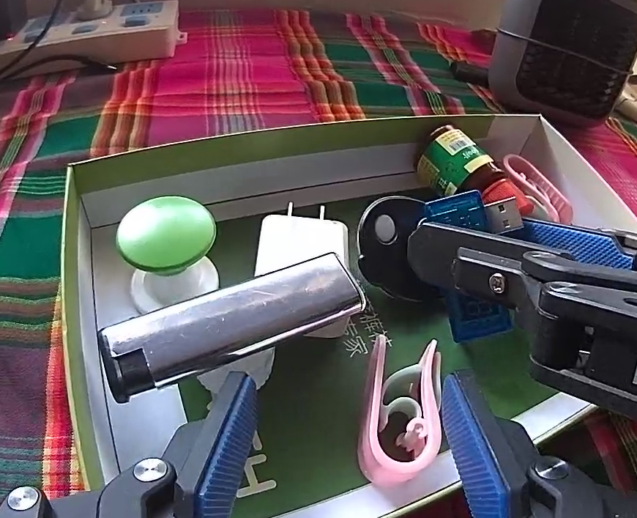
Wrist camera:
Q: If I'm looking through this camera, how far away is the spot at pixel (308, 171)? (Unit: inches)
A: Roughly 7.5 in
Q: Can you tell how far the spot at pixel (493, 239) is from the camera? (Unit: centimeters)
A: Roughly 12.3 cm
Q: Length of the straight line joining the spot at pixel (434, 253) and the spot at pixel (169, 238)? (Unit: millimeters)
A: Roughly 84 mm
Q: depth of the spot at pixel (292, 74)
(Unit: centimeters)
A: Roughly 29.5 cm
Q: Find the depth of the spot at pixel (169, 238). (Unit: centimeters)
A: Roughly 13.8 cm
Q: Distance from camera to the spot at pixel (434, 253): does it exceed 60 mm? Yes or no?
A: Yes
